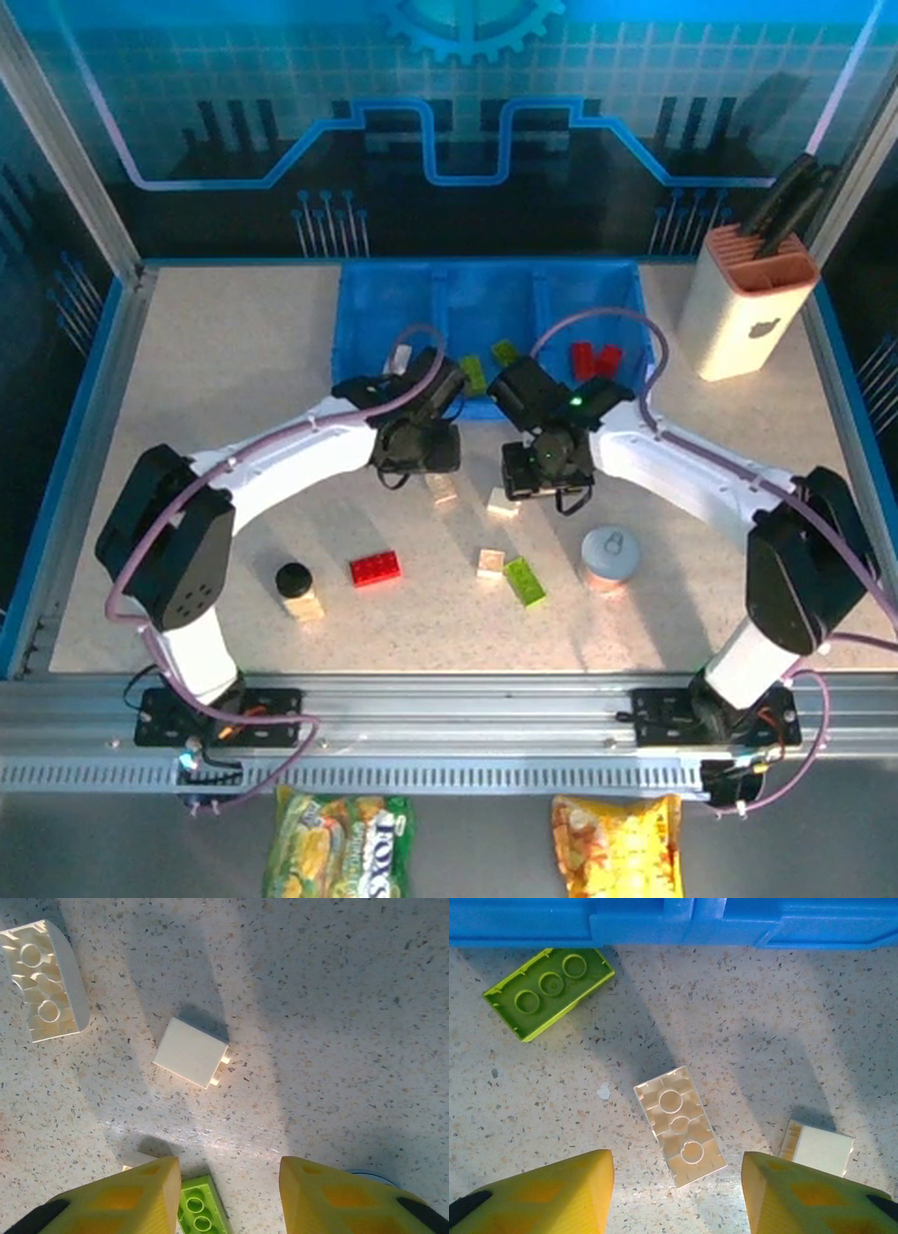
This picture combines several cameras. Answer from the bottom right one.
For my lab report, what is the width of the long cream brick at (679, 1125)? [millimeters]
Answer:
Approximately 31 millimetres
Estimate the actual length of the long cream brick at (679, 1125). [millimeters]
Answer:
Approximately 63 millimetres
